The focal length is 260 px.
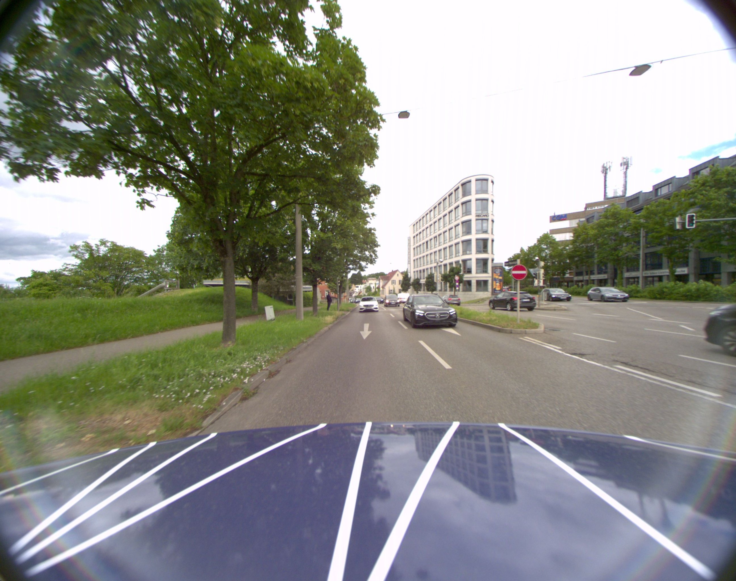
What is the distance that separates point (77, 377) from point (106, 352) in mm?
3595

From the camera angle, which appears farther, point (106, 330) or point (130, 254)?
point (130, 254)

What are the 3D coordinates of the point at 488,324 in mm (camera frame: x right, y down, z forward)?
(5038, 1335, 10962)

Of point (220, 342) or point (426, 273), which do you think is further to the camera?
point (426, 273)

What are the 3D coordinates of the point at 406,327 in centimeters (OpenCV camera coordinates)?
(181, 168, 1274)

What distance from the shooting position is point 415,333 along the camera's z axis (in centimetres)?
1081

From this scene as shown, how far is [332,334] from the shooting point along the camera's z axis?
11.0 m

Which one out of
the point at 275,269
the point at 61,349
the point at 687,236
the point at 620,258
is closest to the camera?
the point at 61,349

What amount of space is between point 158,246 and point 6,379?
222 feet

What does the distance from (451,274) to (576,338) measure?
35.5 meters

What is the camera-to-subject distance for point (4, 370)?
5.61m

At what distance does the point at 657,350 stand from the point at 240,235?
36.6 ft

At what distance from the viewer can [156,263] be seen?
54794 millimetres

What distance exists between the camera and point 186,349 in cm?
686

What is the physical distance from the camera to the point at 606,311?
57.0 feet

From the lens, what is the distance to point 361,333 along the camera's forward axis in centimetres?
1115

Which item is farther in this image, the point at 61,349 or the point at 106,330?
the point at 106,330

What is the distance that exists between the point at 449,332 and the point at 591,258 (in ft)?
168

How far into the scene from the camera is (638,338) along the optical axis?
833 cm

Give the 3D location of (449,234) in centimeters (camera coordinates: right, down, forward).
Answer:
(1617, -1174, 5188)

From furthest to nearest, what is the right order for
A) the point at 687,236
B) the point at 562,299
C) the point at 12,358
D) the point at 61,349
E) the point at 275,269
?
1. the point at 687,236
2. the point at 562,299
3. the point at 275,269
4. the point at 61,349
5. the point at 12,358

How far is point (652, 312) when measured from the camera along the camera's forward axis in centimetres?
1619

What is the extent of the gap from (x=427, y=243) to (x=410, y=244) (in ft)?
44.9
